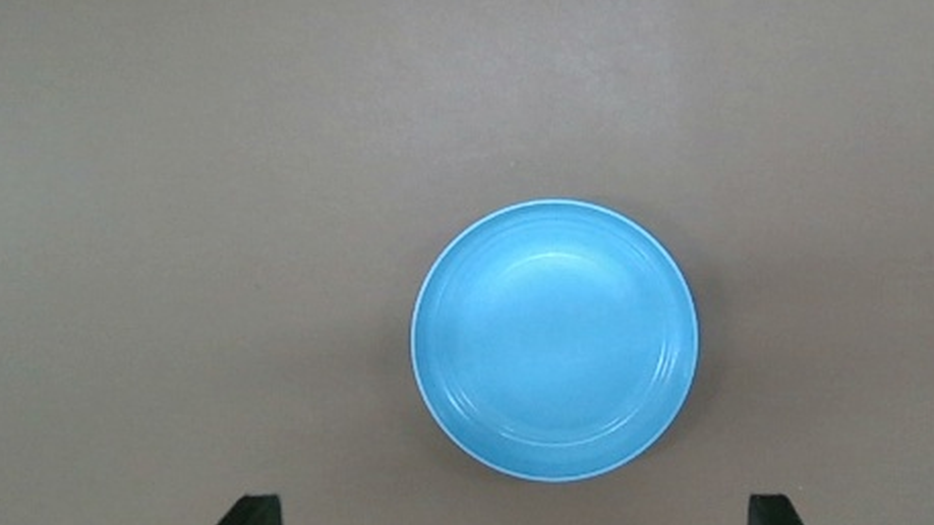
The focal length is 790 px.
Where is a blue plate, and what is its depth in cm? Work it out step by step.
Pixel: (554, 322)
Edge pixels: (454, 440), (654, 240)
Span in pixels = sqrt((654 - 454)**2 + (440 - 240)**2) = 283 px
True span ~ 19.8 cm
Distance from the camera = focal length * true span / span in pixels = 790 * 19.8 / 283 = 55.3 cm
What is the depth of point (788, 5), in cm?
55.8
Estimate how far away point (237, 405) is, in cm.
56.7
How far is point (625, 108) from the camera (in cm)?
56.0
